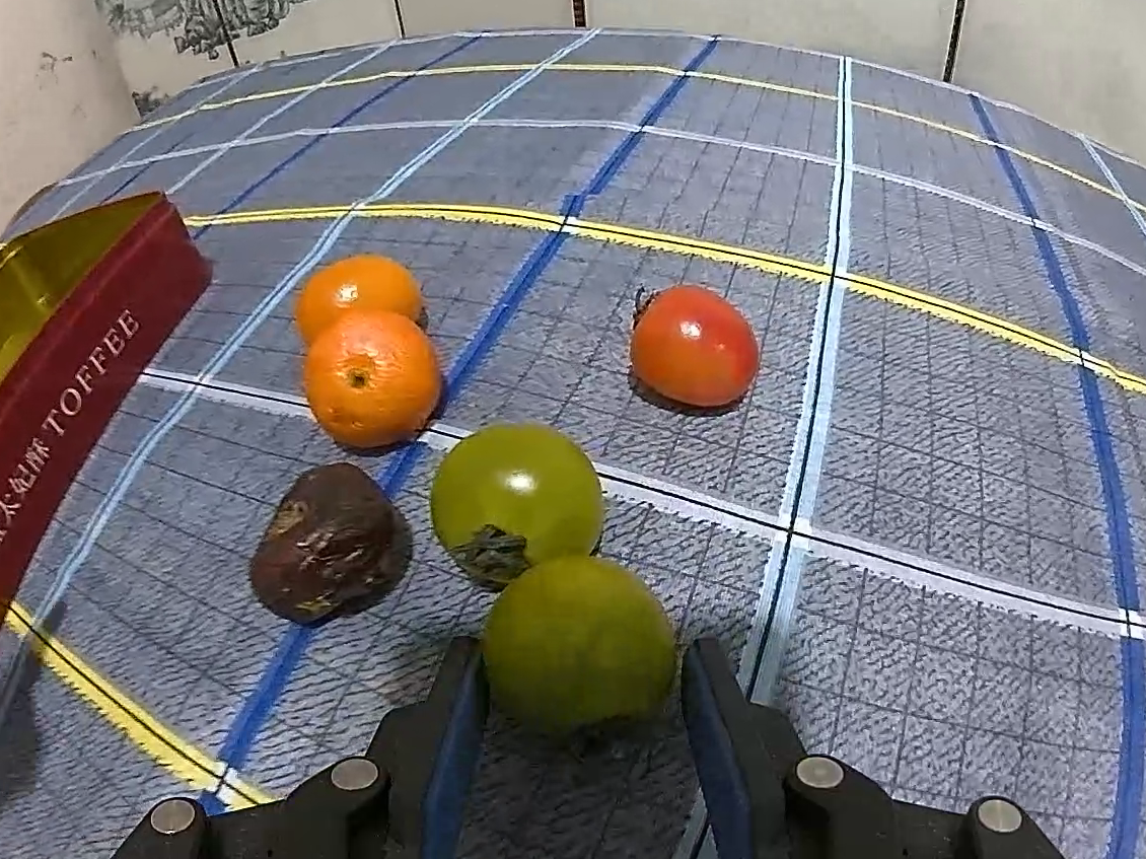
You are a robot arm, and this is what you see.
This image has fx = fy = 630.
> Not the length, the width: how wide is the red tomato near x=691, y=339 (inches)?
I'd say 1.3 inches.
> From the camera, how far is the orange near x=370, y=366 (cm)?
It's 15.1 centimetres away.
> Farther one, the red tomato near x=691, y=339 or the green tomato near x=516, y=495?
The more distant is the red tomato.
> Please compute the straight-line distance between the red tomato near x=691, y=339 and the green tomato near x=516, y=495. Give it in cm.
Approximately 6.4 centimetres.
